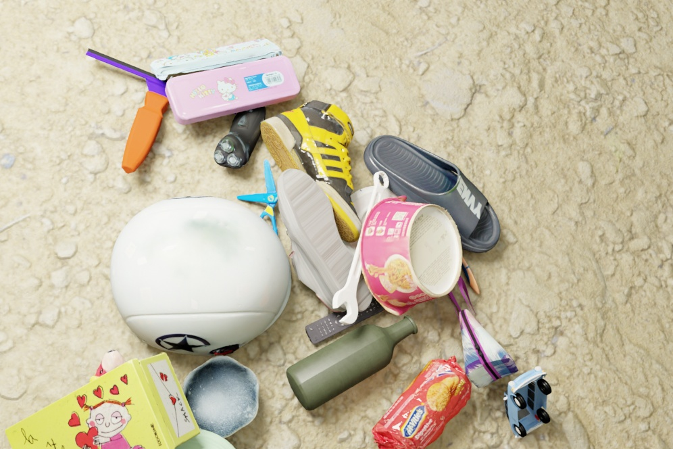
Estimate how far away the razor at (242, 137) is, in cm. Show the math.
Edges: (261, 107), (230, 168)
Real size across the view ≈ 10.9 cm
Size in pixels = √((261 - 230)² + (168 - 107)²) = 68 px
Focal length ≈ 620 px
Distance = focal length × real size / size in pixels = 620 × 10.9 / 68 = 99.4 cm
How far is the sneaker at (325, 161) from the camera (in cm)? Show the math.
Edges: (277, 114), (355, 240)
Real size across the view ≈ 23.7 cm
Size in pixels = √((355 - 277)² + (240 - 114)²) = 148 px
Distance = focal length × real size / size in pixels = 620 × 23.7 / 148 = 99.3 cm
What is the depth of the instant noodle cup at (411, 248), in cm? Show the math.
Edges: (399, 196), (399, 315)
Real size across the view ≈ 18.0 cm
Size in pixels = 315 - 196 = 119 px
Distance = focal length × real size / size in pixels = 620 × 18.0 / 119 = 93.8 cm
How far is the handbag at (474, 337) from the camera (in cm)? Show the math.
Edges: (459, 279), (516, 372)
Real size across the view ≈ 16.8 cm
Size in pixels = √((516 - 459)² + (372 - 279)²) = 109 px
Distance = focal length × real size / size in pixels = 620 × 16.8 / 109 = 95.6 cm
